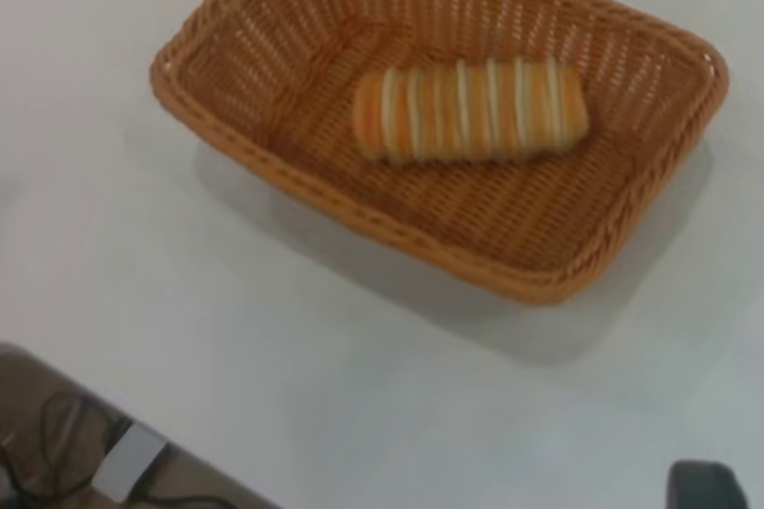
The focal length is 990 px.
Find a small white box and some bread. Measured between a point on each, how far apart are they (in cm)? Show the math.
Small white box: at (126, 459), depth ≈ 146.3 cm
Bread: at (470, 110), depth ≈ 60.0 cm
Difference in the image plane ≈ 64.8 cm
Depth difference = 146.3 − 60.0 = 86.3 cm
Straight-line distance = √(difference in the image plane² + depth difference²) = √(64.8² + 86.3²) = 107.9 cm
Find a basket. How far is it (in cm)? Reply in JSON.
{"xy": [213, 63], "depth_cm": 59.9}
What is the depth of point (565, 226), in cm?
61.0
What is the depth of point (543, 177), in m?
0.626
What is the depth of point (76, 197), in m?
0.647
